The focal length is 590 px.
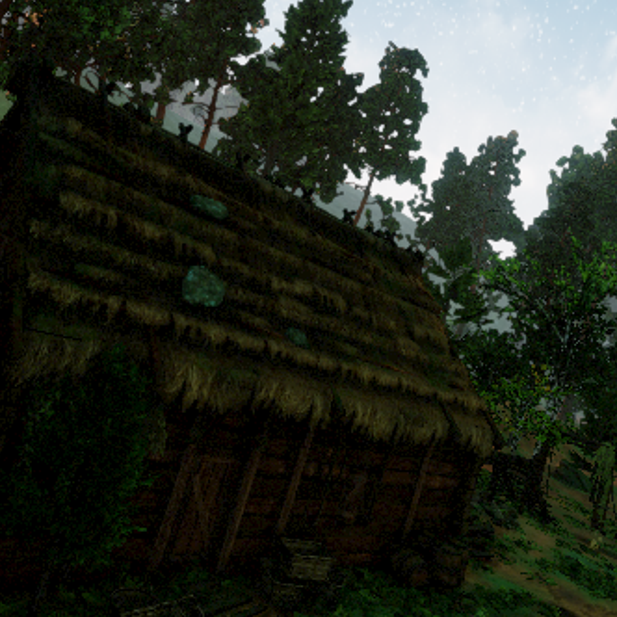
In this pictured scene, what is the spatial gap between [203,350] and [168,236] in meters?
2.29

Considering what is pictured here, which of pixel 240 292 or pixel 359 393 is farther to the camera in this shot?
pixel 359 393

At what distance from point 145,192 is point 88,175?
1.41 meters

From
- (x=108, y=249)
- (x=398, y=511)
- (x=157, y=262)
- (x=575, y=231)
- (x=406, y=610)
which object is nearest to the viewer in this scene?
(x=108, y=249)

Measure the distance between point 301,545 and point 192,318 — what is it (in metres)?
4.98

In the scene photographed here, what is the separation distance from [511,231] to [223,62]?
38.2m

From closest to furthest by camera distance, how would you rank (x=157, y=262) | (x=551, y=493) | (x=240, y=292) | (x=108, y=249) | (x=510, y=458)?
(x=108, y=249), (x=157, y=262), (x=240, y=292), (x=510, y=458), (x=551, y=493)

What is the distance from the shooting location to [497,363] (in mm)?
35755

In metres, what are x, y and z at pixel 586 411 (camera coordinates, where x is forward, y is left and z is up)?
(46.35, -21.17, -7.50)

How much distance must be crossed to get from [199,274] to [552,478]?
121 feet

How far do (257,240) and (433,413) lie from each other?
582 cm

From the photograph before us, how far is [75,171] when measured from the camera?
10.1m

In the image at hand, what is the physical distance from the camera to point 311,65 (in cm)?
5547

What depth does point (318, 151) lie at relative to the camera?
57224 millimetres

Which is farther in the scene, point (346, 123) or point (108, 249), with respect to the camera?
point (346, 123)

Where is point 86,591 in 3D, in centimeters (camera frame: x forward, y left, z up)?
(933, 324, -405)

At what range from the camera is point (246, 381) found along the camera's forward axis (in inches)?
404

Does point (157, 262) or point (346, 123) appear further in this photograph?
point (346, 123)

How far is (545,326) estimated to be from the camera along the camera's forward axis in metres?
35.6

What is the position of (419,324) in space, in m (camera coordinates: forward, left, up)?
(16.42, -3.03, -0.32)

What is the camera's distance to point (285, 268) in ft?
43.9

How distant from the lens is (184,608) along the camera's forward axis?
9.65 metres

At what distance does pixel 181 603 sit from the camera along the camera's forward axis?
9661 millimetres
